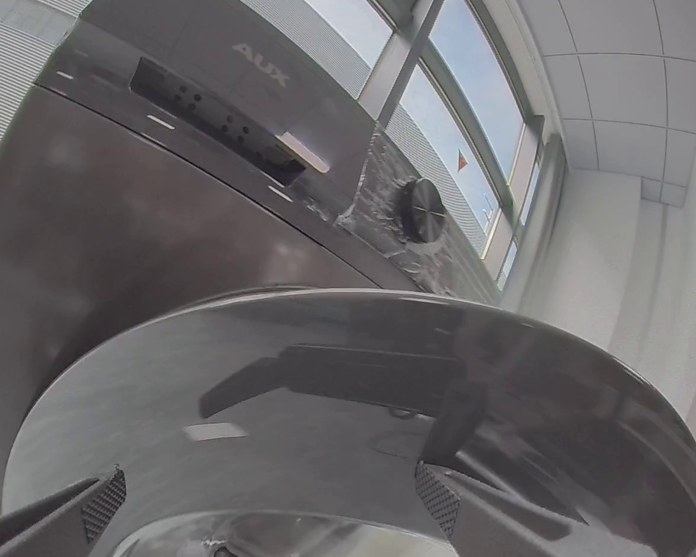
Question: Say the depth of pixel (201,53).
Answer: It's about 14.0 centimetres away.

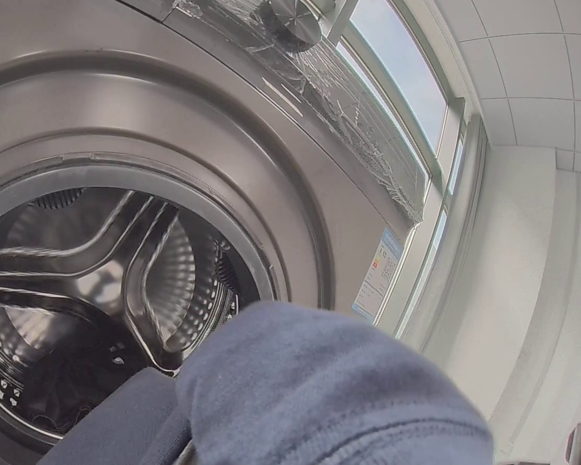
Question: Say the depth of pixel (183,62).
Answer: It's about 17.2 centimetres away.

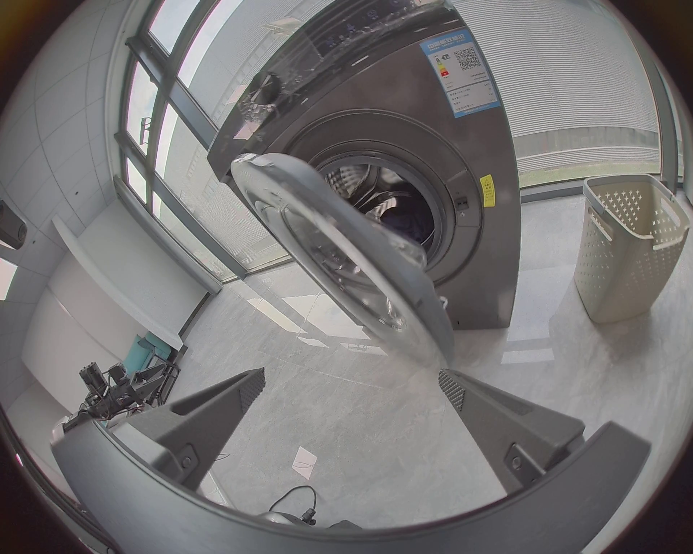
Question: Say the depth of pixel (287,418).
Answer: It's about 66.5 centimetres away.

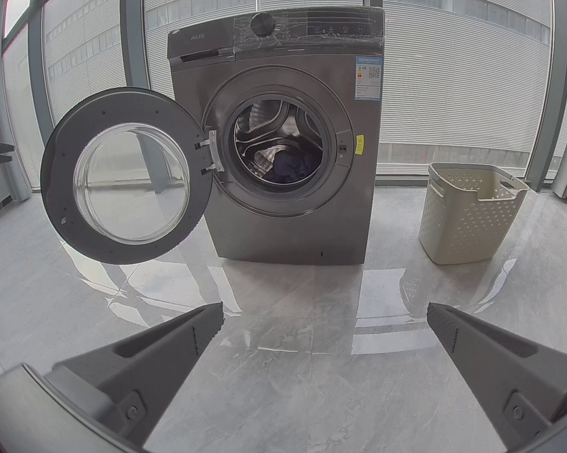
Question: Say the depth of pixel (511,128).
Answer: It's about 91.4 centimetres away.

